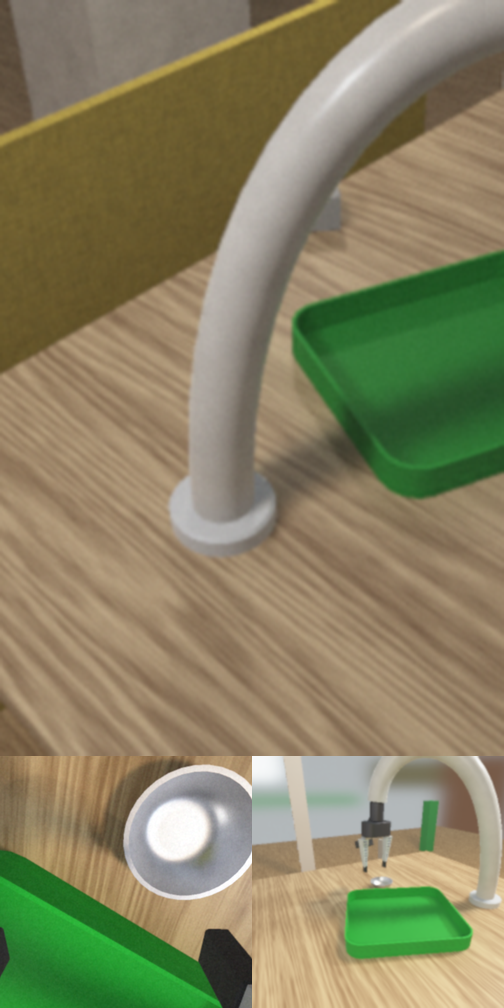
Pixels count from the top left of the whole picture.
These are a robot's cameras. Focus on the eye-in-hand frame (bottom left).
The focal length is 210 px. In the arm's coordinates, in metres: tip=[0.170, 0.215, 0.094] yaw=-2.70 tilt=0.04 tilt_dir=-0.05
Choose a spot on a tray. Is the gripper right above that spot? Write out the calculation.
Tray: at (55, 960)
Spot straight below the gripper: (108, 861)
Gap right in the picture ≈ -0.048 m
Gap up in the picture ≈ -0.096 m
Picture right, in the arm's axes = (cos(yaw), sin(yaw)) = (cos(-2.70), sin(-2.70)) = (-0.904, -0.427)
Picture up, in the arm's axes = (-sin(yaw), cos(yaw)) = (0.427, -0.904)
Move = gap right · picture right + gap up · picture up = -0.048 · (-0.904, -0.427) + (-0.096) · (0.427, -0.904) = (0.002, 0.107) m
New position = tip + move = (0.170, 0.215) + (0.002, 0.107) = (0.172, 0.322) m
Distance to move = √(0.002² + 0.107²) = 0.107 m
Lined up (within 0.02 m)? 0.107 ≥ 0.02, so no
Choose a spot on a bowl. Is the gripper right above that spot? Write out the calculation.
Bowl: at (193, 832)
Spot straight below the gripper: (108, 861)
Gap right in the picture ≈ 0.058 m
Gap up in the picture ≈ 0.024 m
Picture right, in the arm's axes = (cos(yaw), sin(yaw)) = (cos(-2.70), sin(-2.70)) = (-0.904, -0.427)
Picture up, in the arm's axes = (-sin(yaw), cos(yaw)) = (0.427, -0.904)
Move = gap right · picture right + gap up · picture up = 0.058 · (-0.904, -0.427) + 0.024 · (0.427, -0.904) = (-0.042, -0.046) m
New position = tip + move = (0.170, 0.215) + (-0.042, -0.046) = (0.128, 0.169) m
Distance to move = √((-0.042)² + (-0.046)²) = 0.062 m
Lined up (within 0.02 m)? 0.062 ≥ 0.02, so no
